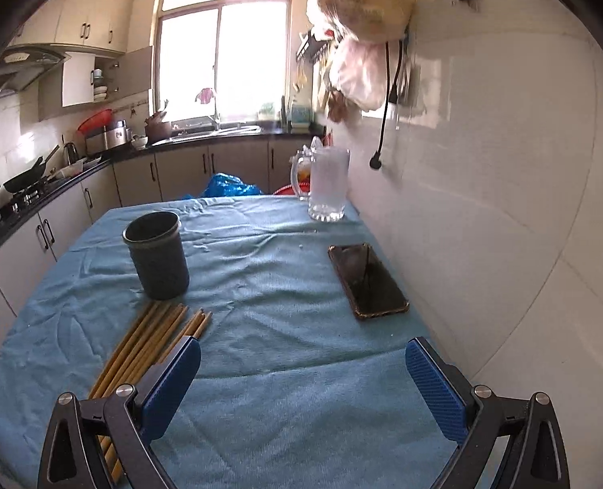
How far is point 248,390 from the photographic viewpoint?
20.4cm

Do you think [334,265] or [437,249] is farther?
[437,249]

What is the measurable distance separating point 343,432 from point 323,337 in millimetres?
116

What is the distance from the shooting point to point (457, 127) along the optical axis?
34.7 cm

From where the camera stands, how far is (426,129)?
1.467ft

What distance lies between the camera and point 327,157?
470 millimetres

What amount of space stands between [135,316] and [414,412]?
0.356 metres

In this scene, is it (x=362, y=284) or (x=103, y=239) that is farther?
(x=103, y=239)

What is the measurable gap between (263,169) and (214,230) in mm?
1084

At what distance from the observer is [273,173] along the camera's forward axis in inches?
58.39

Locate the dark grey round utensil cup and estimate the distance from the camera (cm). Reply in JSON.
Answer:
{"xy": [157, 255], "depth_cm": 26.8}

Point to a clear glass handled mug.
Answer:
(326,184)

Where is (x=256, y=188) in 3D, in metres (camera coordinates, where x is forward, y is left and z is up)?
(0.866, 0.162, 0.203)

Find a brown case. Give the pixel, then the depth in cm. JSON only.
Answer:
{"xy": [368, 280], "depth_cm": 34.9}

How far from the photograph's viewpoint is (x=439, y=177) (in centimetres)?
42.9

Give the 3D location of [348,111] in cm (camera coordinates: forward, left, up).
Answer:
(93.4, -19.6, 57.6)

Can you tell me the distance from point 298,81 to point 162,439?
6.459 ft

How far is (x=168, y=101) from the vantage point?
4.779 feet

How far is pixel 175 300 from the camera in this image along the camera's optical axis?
0.999 feet

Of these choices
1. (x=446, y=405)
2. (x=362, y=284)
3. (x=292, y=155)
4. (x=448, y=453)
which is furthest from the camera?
(x=292, y=155)
